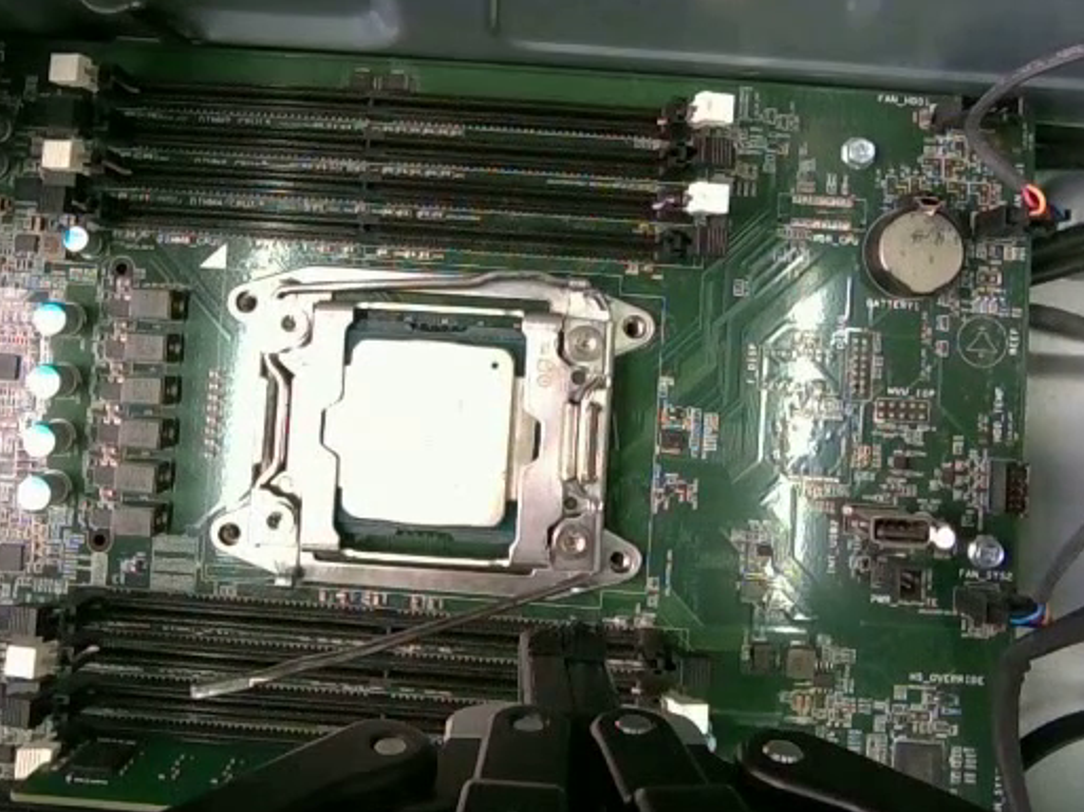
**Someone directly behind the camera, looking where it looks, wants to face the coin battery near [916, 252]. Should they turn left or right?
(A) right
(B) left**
A

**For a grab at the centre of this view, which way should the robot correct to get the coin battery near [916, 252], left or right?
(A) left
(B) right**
B

